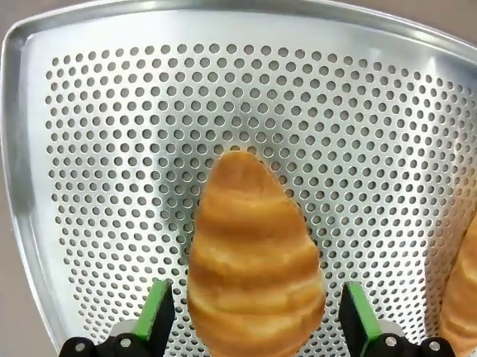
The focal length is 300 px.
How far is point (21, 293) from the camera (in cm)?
17.0
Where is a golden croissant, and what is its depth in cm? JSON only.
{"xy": [256, 292], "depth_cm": 11.9}
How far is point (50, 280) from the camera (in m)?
0.163
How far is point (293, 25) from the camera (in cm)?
12.4
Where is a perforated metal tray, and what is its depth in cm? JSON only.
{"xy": [383, 120], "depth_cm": 14.1}
